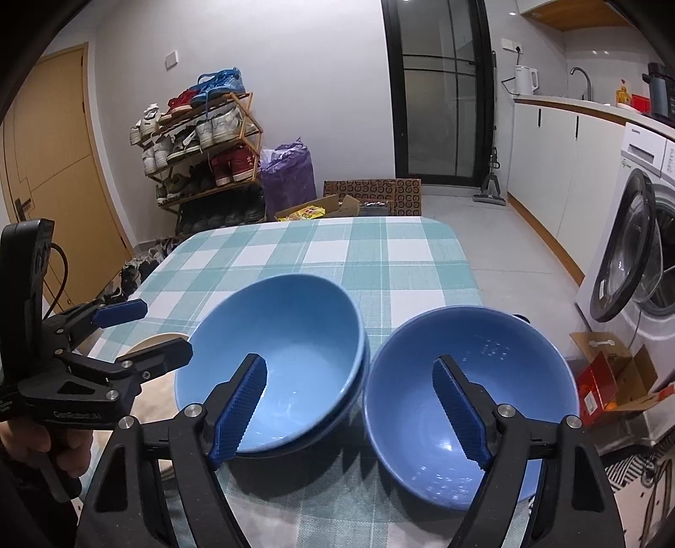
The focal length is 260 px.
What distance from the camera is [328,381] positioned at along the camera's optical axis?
0.24 meters

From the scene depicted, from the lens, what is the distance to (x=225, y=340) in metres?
0.24

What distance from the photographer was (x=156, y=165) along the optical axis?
92.5 centimetres

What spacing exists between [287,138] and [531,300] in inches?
54.32

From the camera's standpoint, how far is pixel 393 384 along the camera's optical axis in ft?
0.65

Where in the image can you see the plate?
[156,341]

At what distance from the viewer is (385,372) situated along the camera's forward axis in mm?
190

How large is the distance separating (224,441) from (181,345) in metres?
0.10

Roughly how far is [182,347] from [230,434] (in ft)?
0.30

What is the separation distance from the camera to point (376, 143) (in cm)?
110.7

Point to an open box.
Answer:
(611, 375)

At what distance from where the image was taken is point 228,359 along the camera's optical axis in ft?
0.79

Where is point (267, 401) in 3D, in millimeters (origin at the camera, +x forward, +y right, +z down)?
(240, -85, 112)

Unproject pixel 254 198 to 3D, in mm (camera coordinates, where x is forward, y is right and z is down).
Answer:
(1192, -481, -471)

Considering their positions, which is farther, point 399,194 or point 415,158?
point 415,158

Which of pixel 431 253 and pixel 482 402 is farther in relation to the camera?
pixel 431 253

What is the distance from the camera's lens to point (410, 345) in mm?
215

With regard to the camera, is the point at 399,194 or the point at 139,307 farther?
the point at 399,194

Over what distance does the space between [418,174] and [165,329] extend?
1.92 m
